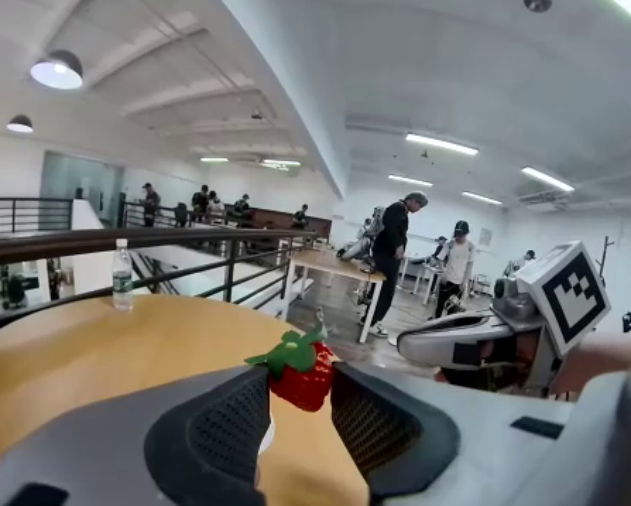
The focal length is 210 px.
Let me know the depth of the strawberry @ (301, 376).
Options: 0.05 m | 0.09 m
0.09 m
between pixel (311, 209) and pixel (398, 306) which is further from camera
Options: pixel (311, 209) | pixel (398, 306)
pixel (311, 209)
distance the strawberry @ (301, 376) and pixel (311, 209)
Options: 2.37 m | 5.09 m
5.09 m
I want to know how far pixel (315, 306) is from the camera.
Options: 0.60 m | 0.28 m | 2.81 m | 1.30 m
2.81 m
